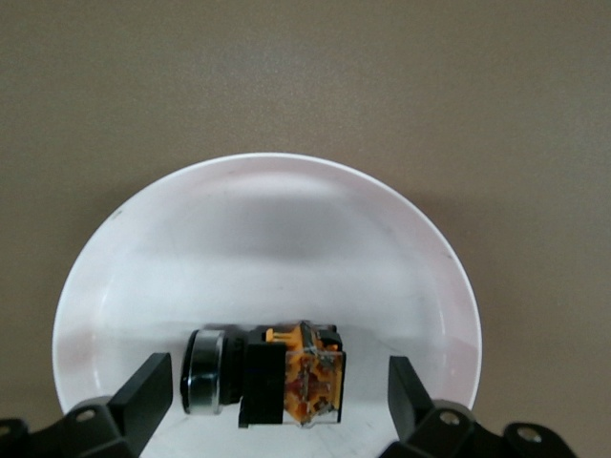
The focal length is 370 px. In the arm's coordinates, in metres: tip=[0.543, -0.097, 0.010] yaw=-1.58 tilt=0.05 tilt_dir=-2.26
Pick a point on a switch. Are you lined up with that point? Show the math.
Switch: pixel (286, 384)
Where the gripper would land: (283, 364)
Error right in the picture: about 0.001 m
Error up in the picture: about -0.002 m
Picture right, in the arm's axes = (cos(yaw), sin(yaw)) = (cos(-1.58), sin(-1.58)) = (-0.009, -1.000)
Picture up, in the arm's axes = (-sin(yaw), cos(yaw)) = (1.000, -0.009)
Move = error right * picture right + error up * picture up = 0.001 * (-0.009, -1.000) + (-0.002) * (1.000, -0.009) = (-0.002, -0.001) m
Goal = tip + move = (0.543, -0.097) + (-0.002, -0.001) = (0.541, -0.098) m
Length of the move = sqrt((-0.002)^2 + (-0.001)^2) = 0.002 m
Lined up (within 0.02 m)? 0.002 < 0.02, so yes
